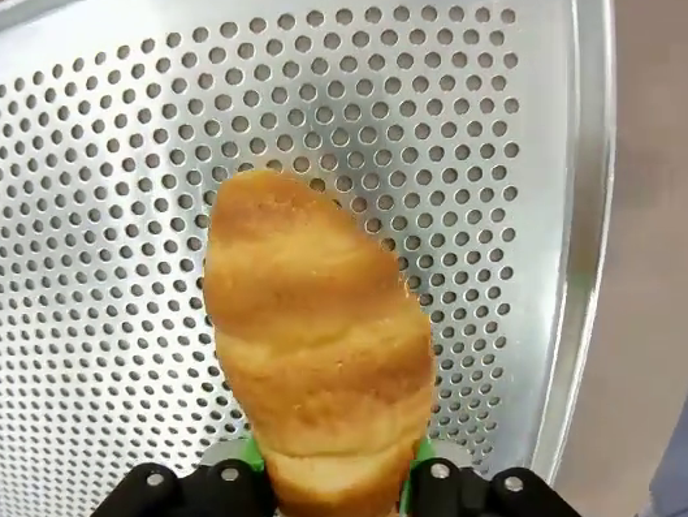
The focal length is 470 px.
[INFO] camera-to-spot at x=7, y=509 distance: 20 cm
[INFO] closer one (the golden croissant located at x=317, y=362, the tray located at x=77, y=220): the golden croissant
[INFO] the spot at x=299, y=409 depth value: 10 cm
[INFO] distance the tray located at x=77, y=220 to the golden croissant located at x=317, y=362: 10 cm
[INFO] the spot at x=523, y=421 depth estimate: 18 cm
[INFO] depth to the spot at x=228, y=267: 10 cm
